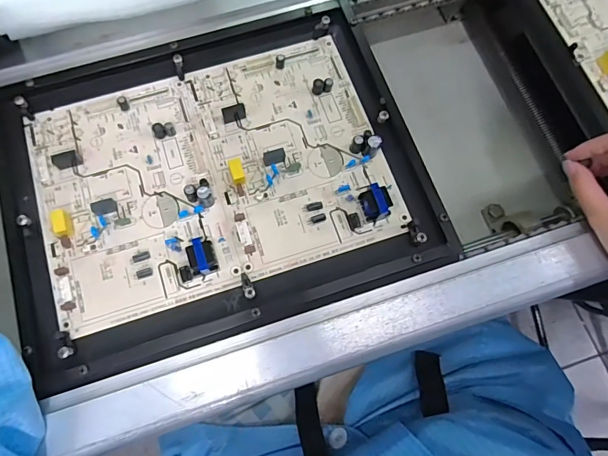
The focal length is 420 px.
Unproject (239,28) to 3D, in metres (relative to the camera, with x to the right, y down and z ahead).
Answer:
(-0.061, -0.188, 0.391)

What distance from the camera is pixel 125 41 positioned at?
37.1 centimetres

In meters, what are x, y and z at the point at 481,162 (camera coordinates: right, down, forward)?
(0.198, -0.074, 0.491)

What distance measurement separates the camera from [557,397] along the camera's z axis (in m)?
0.474

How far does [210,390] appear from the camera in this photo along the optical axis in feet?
0.984

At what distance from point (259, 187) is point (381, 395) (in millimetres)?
254

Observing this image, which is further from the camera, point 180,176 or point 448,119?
point 448,119

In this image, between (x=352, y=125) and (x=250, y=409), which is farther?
(x=250, y=409)

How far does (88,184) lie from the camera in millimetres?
343

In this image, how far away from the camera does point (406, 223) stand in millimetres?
357

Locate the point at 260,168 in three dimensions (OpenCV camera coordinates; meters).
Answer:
(-0.038, -0.051, 0.360)

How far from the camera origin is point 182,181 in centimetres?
35.1

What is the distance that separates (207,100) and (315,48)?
0.373ft

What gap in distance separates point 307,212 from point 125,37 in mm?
233

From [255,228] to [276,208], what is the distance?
2.4 cm

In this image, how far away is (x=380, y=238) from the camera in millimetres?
352

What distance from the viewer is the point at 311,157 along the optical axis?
1.205 ft

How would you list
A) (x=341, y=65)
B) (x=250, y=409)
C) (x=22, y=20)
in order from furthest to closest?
(x=250, y=409)
(x=341, y=65)
(x=22, y=20)

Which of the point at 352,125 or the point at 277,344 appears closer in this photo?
the point at 277,344

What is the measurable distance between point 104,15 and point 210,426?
43.1 centimetres

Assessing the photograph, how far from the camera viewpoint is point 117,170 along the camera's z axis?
0.348 metres

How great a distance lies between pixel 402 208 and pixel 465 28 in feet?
1.041

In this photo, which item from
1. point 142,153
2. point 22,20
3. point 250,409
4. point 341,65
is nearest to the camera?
point 22,20
